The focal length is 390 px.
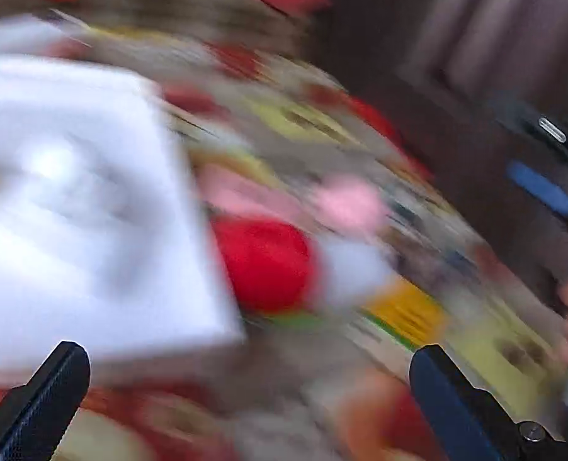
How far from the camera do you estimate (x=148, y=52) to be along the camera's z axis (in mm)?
505

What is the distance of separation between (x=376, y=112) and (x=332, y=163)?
59.0 centimetres

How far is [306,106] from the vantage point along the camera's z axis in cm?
60.9

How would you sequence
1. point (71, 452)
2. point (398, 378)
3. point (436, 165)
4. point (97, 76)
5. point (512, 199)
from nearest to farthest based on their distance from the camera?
point (71, 452) → point (398, 378) → point (97, 76) → point (512, 199) → point (436, 165)

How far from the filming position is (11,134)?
0.833ft

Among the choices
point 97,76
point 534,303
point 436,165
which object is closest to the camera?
point 97,76

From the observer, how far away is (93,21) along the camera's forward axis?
1.998 ft

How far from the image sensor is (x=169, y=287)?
21.8cm

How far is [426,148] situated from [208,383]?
844 millimetres

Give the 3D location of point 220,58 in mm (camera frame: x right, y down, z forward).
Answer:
(-100, -283, 585)

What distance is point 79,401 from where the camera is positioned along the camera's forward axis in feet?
0.30

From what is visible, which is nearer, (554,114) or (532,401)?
(532,401)

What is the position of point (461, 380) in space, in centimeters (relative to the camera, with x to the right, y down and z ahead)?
(4.7, 3.8, 8.9)

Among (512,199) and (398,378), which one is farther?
(512,199)

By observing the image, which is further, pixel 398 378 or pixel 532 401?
pixel 532 401

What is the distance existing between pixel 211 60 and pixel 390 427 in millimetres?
561

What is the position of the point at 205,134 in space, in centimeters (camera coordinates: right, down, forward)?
(-8.2, -10.2, 39.6)

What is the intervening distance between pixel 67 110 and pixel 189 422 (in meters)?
0.30

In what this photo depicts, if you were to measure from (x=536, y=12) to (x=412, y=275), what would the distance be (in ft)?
2.43

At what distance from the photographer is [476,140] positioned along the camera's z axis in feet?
2.55

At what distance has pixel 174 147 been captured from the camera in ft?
1.16

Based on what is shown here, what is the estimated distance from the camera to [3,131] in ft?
0.83

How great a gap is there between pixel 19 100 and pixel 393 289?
0.37 m
